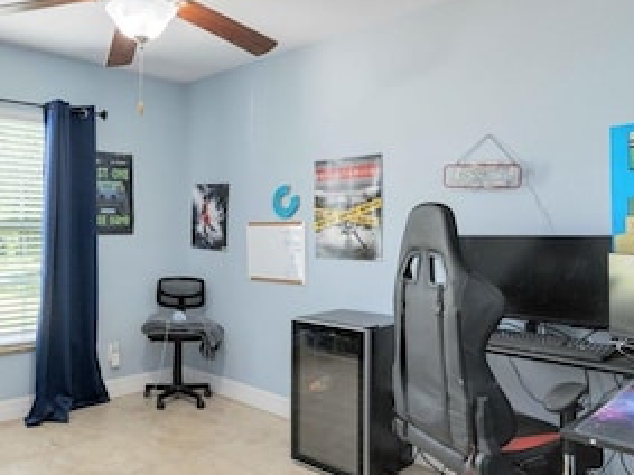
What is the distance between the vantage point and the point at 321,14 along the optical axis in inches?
131

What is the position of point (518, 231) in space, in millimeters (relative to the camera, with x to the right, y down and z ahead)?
(934, -32, 3141)

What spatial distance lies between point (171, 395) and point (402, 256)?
103 inches

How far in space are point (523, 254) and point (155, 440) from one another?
228cm

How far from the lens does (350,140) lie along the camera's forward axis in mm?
3723

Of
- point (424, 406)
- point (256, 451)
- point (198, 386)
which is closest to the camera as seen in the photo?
point (424, 406)

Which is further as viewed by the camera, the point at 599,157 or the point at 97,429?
the point at 97,429

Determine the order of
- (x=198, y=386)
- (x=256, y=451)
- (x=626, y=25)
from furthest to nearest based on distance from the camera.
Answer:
(x=198, y=386)
(x=256, y=451)
(x=626, y=25)

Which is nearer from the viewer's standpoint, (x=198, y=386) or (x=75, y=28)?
(x=75, y=28)

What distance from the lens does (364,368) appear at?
3.09 meters

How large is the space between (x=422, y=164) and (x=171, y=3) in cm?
181

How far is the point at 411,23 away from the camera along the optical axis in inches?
136

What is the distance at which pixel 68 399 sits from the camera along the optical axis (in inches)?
143

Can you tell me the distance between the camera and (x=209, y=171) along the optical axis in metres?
4.50

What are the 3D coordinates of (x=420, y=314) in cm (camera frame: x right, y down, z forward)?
(33, 27, 219)

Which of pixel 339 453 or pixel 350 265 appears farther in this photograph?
pixel 350 265

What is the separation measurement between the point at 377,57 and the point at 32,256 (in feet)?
8.68

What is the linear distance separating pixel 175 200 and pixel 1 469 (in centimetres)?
244

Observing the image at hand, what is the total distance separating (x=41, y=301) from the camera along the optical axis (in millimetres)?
3597

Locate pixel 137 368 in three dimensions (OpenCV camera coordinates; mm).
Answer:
(-1439, 1042, 4299)

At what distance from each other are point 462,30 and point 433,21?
7.2 inches

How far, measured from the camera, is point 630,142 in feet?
9.37

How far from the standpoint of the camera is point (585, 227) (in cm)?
296
